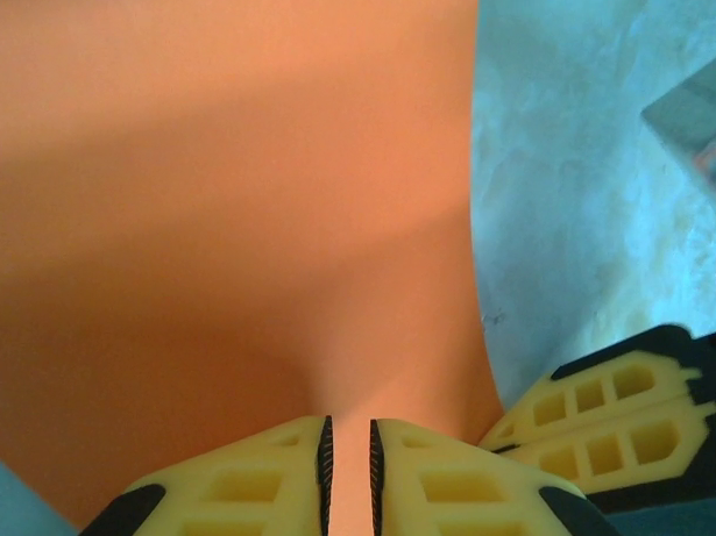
Out of the spot at 331,512 and the spot at 618,115, which is closer in?
The spot at 331,512

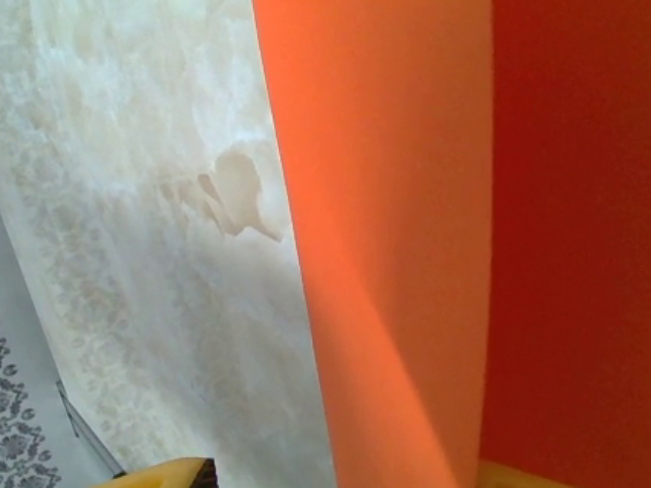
Out of the spot at 75,375 and the spot at 239,25, which is closer in?
The spot at 239,25

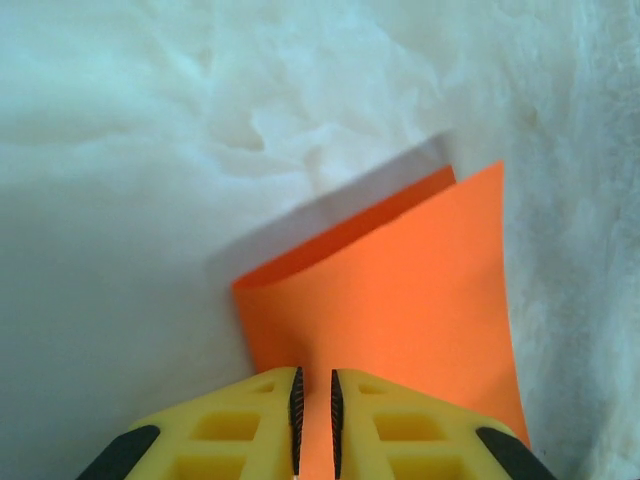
Out of the spot at 314,177 and the spot at 77,303, which is closer in?
The spot at 77,303

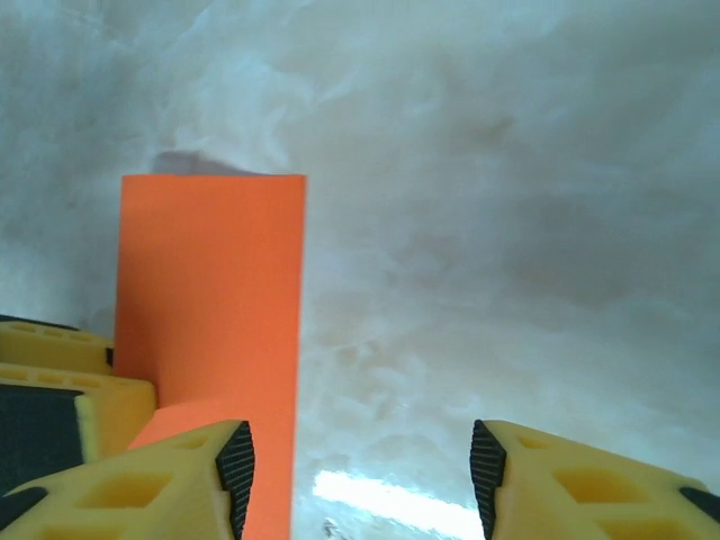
Out of the spot at 404,169 and the spot at 209,135, which is closer in?
The spot at 404,169

